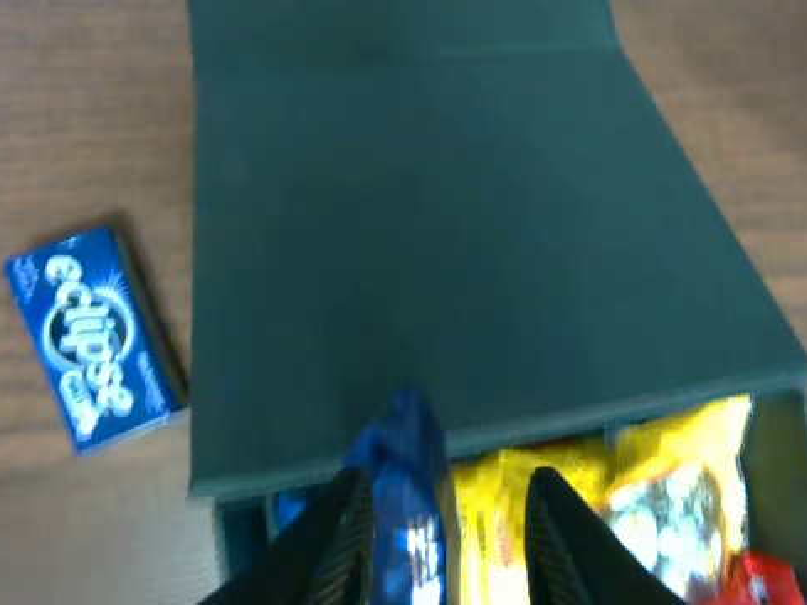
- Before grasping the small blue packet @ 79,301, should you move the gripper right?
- No
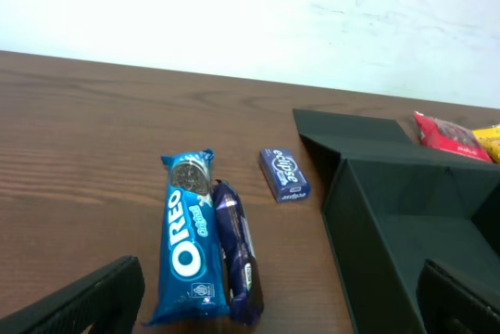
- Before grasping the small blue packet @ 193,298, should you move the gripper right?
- No
